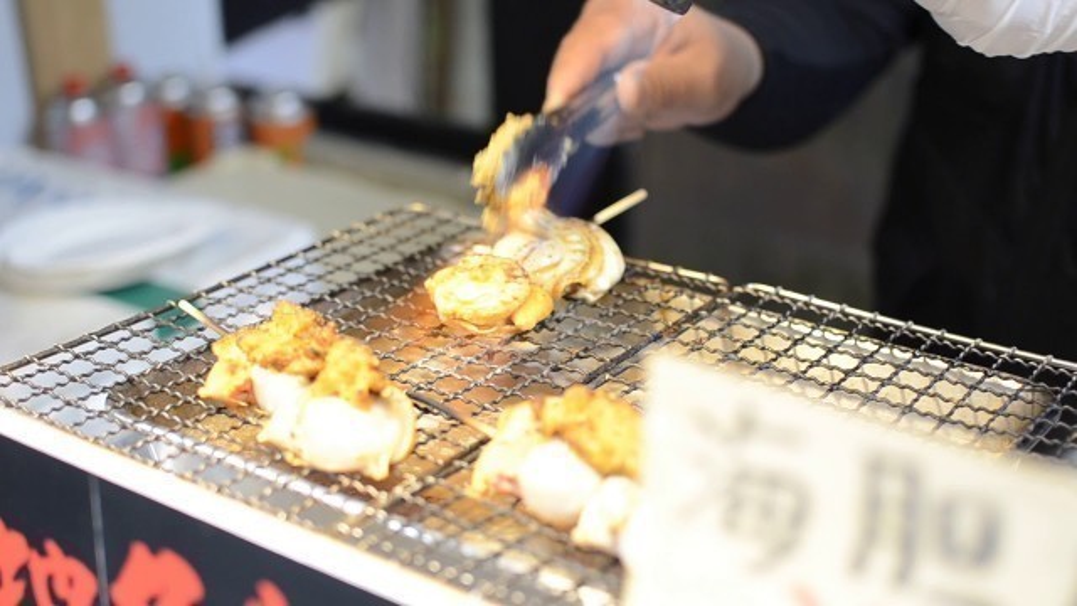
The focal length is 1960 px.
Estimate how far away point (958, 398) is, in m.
1.032
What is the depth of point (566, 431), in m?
0.956
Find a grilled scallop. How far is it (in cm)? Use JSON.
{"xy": [315, 393], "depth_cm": 99.2}
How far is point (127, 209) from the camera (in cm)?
168.6
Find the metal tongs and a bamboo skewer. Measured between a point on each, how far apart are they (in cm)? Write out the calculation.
Metal tongs: at (559, 133), depth ≈ 119.6 cm
Bamboo skewer: at (418, 398), depth ≈ 103.3 cm
Difference across the image ≈ 17.1 cm
Depth difference = 119.6 − 103.3 = 16.3 cm
Distance = √(difference across the image² + depth difference²) = √(17.1² + 16.3²) = 23.6 cm
